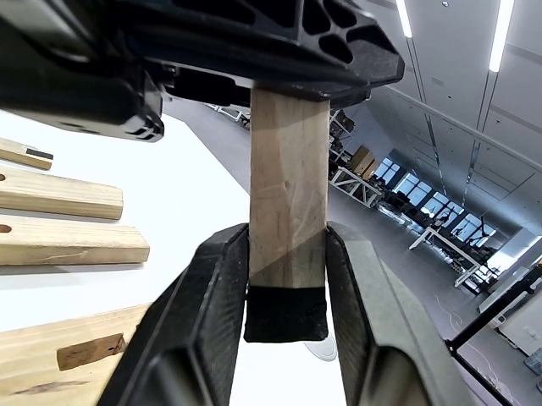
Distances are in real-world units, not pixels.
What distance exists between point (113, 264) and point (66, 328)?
95 mm

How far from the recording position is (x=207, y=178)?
56.5 centimetres

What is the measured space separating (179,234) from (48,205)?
0.448ft

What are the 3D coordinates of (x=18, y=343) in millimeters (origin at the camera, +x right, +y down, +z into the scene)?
(-147, 72, 141)

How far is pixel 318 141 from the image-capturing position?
0.307 ft

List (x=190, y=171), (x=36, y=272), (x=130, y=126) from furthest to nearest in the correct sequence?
(x=190, y=171) → (x=36, y=272) → (x=130, y=126)

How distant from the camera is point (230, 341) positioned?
7.1 cm

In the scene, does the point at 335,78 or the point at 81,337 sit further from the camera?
the point at 81,337

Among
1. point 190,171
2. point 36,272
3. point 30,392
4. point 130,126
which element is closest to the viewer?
point 130,126

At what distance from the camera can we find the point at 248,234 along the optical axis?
9.5 centimetres

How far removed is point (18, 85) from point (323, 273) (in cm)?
9.4

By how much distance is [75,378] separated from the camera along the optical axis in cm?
14.1

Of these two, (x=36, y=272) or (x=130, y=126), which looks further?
(x=36, y=272)

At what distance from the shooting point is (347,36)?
3.07 inches

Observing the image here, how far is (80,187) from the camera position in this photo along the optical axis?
10.93 inches

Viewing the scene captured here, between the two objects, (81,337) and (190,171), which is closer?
(81,337)

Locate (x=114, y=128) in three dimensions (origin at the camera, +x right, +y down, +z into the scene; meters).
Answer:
(-0.040, -0.021, 0.062)

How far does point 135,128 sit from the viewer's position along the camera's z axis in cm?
6.5

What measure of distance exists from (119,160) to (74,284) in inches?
10.70

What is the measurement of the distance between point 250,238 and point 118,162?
1.340ft

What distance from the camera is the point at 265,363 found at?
255 mm

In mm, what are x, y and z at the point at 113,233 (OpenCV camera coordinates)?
(-160, 17, 248)
